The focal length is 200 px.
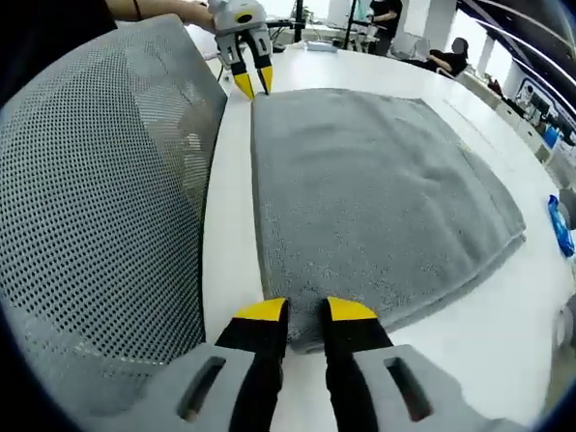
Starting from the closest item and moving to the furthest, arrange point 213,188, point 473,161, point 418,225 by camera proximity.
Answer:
point 418,225
point 213,188
point 473,161

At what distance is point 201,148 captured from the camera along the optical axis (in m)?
0.199

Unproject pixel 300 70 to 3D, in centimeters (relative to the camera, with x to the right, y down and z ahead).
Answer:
(2.4, -34.1, 38.9)

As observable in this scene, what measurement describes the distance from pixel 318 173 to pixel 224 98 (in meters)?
0.241

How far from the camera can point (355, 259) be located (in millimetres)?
144

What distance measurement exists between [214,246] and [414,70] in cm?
98.1

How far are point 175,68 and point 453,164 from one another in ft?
1.284

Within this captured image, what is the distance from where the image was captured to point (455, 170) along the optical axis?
20.5cm

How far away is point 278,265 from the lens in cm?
14.3

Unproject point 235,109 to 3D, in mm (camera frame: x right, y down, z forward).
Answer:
(-81, -159, 271)

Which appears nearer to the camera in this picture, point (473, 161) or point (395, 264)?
point (395, 264)

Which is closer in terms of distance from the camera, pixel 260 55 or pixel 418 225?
pixel 418 225

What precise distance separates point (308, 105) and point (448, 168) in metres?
0.222

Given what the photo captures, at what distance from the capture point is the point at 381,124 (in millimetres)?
250

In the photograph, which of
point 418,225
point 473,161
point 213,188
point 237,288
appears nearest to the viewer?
point 237,288

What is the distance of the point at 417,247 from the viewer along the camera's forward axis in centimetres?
14.6

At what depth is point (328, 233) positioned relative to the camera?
15.6cm

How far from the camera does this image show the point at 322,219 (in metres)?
0.163

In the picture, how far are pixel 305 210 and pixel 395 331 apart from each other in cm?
12.0

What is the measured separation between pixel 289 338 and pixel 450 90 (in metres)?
0.951

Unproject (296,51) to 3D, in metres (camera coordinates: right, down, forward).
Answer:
(0.019, -0.566, 0.537)

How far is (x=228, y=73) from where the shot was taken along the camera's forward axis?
0.392 m
